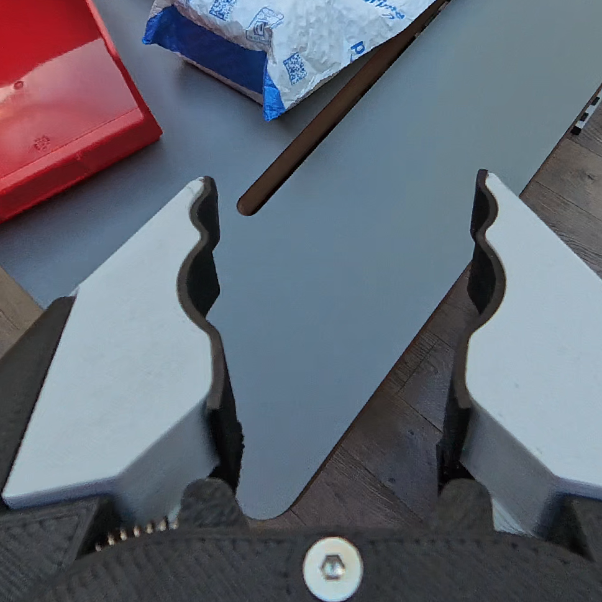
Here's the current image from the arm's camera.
Give the 3D distance separating the spot at [342, 36] and the spot at [196, 333].
[a] 16.5 cm
[b] 36.1 cm
Answer:
b
In this picture, how far from the camera is the spot at [196, 333]?
[a] 15.0 cm
[b] 44.8 cm
[c] 8.7 cm
[d] 25.9 cm
Answer:
c
What depth would a depth sensor at the camera report for the spot at [342, 36]?
[a] 37.0 cm
[b] 18.5 cm
Answer:
a
Estimate the true distance between the spot at [332, 33] and the spot at [461, 92].
[a] 2.1 cm
[b] 6.8 cm
[c] 12.2 cm
[d] 3.8 cm
Answer:
c
